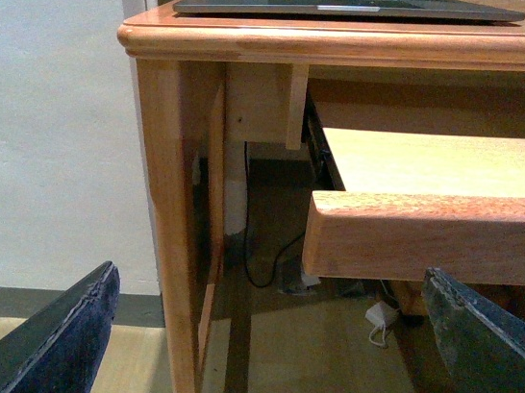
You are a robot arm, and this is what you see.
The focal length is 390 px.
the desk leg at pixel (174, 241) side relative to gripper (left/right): Left.
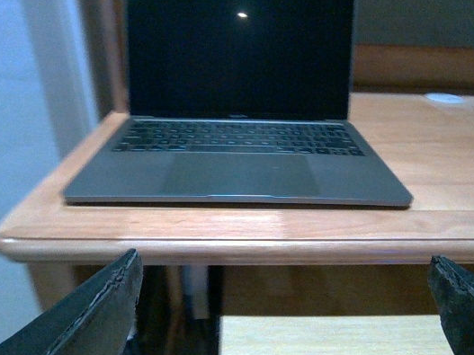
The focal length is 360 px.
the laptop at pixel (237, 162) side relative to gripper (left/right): Left.
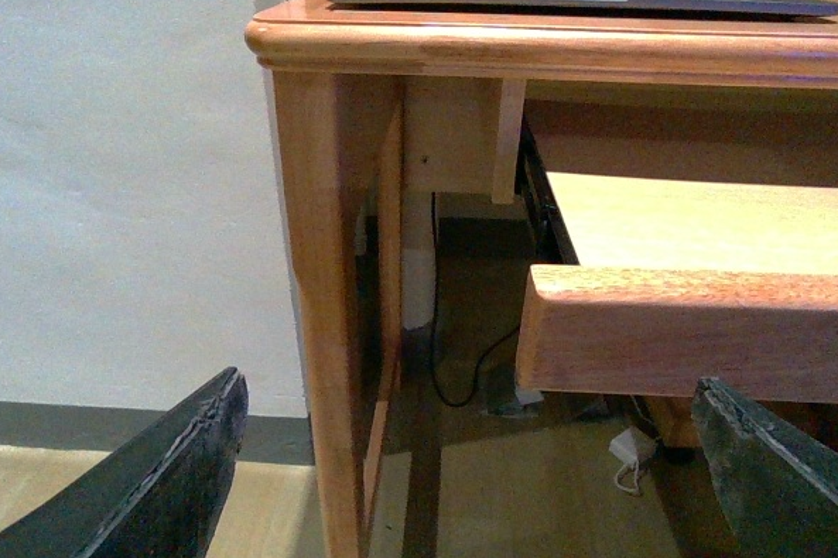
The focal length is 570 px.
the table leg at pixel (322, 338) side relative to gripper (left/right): Left.
